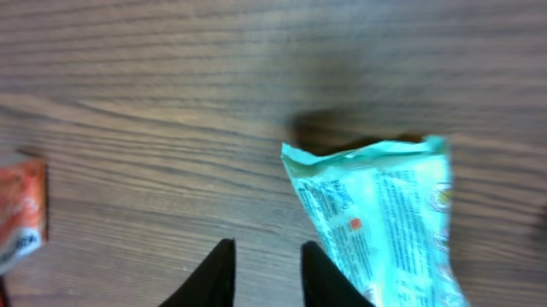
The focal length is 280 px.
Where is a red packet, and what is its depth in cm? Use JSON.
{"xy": [21, 167], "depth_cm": 17.9}
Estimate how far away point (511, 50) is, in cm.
13.0
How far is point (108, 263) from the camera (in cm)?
21.2
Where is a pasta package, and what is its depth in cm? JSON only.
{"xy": [407, 276], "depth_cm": 15.0}
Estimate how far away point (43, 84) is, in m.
0.176
